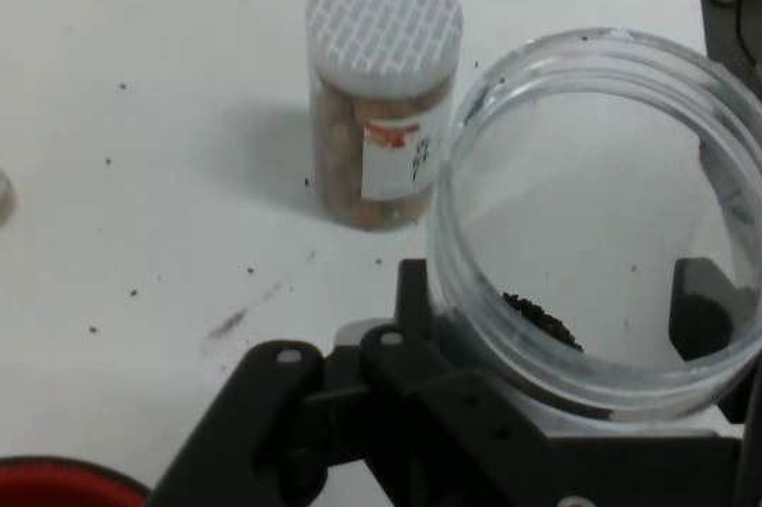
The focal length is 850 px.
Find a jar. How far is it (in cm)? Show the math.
Location: (381, 18)
Edges: (311, 95), (450, 95)
Apparent span = 450 − 311 = 139 px
Real span ≈ 5.9 cm
Depth = focal length × real span / apparent span = 850 × 5.9 / 139 = 36.1 cm
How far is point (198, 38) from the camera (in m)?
0.49
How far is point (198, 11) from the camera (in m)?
0.50
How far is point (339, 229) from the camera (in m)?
0.42
